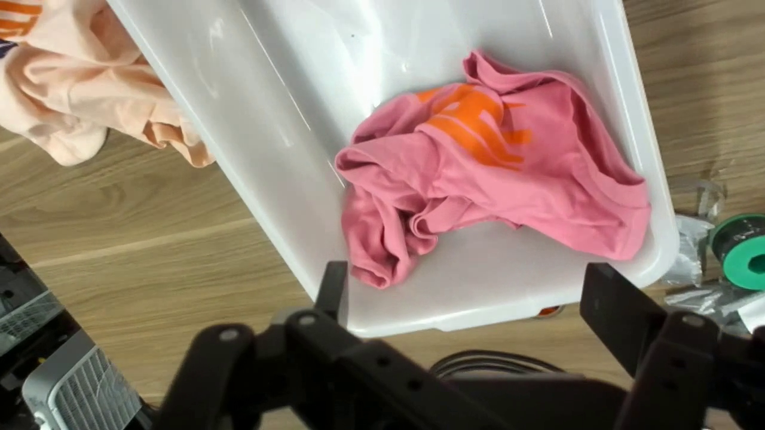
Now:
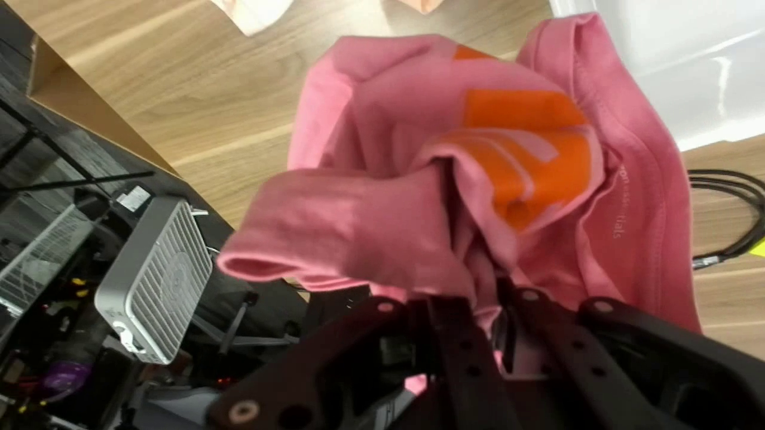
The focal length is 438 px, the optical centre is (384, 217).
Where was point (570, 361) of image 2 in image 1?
on the gripper
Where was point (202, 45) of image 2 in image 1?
[42, 168]
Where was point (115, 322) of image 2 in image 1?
[36, 412]
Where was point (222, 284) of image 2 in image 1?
hidden
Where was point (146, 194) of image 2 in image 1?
hidden
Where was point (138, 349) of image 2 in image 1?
out of view
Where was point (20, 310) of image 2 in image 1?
out of view
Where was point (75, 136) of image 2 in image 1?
hidden
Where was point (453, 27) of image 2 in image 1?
hidden
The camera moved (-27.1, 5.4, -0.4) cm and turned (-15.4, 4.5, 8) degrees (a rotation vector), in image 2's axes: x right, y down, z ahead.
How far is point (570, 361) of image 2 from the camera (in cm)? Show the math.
Same point in image 1: it moves with the camera, so can't triangulate
Estimated depth ≈ 9.2 cm
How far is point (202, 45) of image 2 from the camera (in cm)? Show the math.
Same point in image 1: (42, 168)
Lens distortion: small
Without the rotation = (42, 168) rotated by (15.4, -4.5, -8) degrees = (-52, 93)
Disparity in x = -52 - 202 = -254 px
Pixels from centre = -52 - 384 = -436 px
Depth = (focal length × move right - pixels from centre × move ahead) / disparity = (438 × (-27.1) - (-436) × (-0.4)) / (-254) = (-11869.8 - 174.4) / (-254) = -12044.2 / (-254) = 47.4 cm
